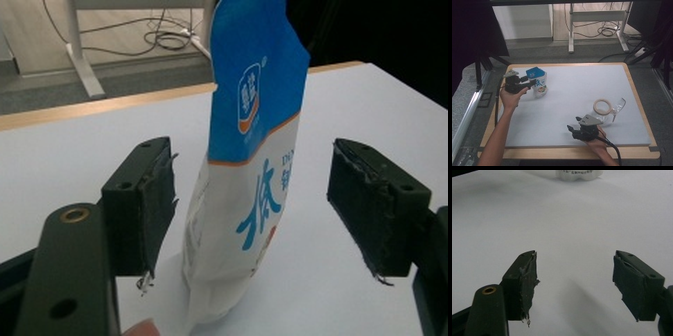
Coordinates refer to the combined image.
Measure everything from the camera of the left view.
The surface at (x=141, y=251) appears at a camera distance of 0.08 m.
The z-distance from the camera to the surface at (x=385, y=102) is 0.48 m.
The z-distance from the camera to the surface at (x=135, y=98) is 0.39 m.
